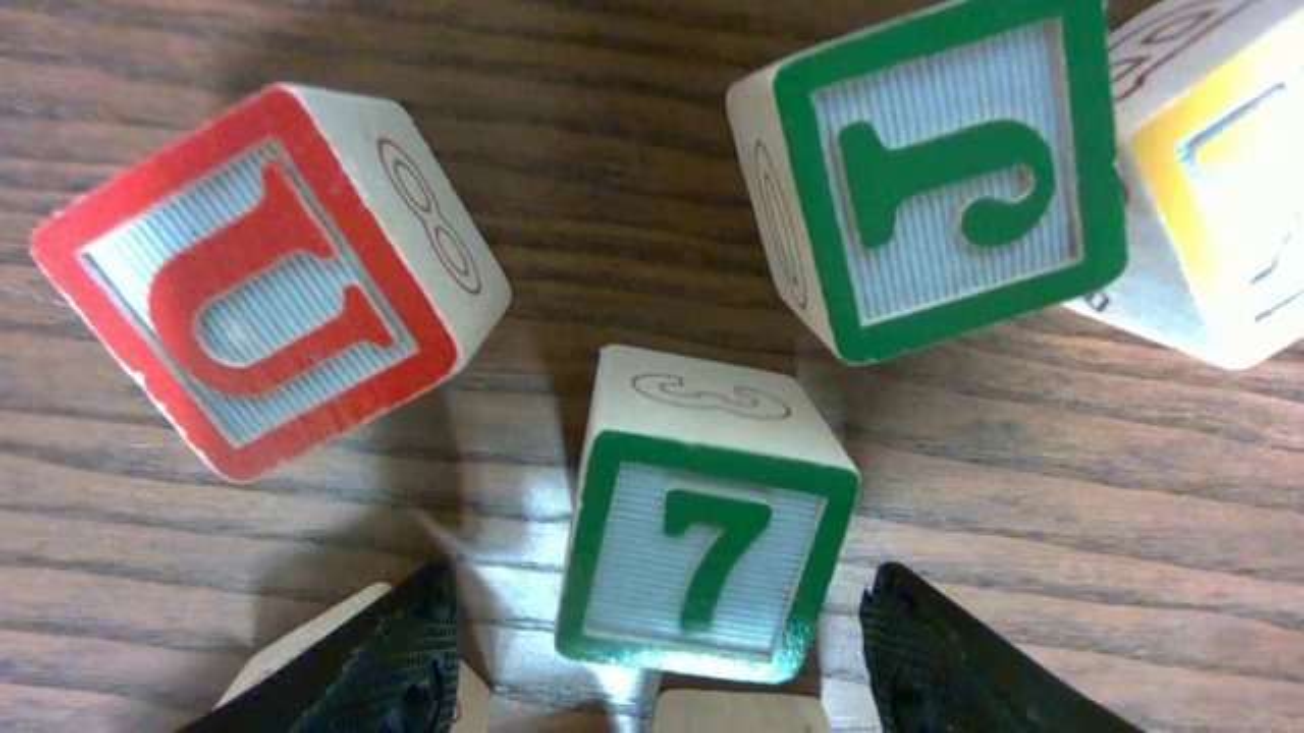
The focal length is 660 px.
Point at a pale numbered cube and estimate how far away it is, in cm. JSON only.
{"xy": [718, 469], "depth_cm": 7.0}
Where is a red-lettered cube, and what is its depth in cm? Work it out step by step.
Pixel: (274, 267)
Opposite edges: (191, 135), (362, 420)
Size in the image = √((362 - 191)² + (420 - 135)²) = 332 px
Actual size ≈ 3.0 cm
Depth = focal length · actual size / size in the image = 660 · 3.0 / 332 = 6.0 cm
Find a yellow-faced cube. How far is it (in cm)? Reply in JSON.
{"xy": [1207, 53], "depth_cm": 6.3}
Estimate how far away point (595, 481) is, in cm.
7.0
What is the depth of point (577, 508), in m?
0.072
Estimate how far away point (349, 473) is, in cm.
10.2
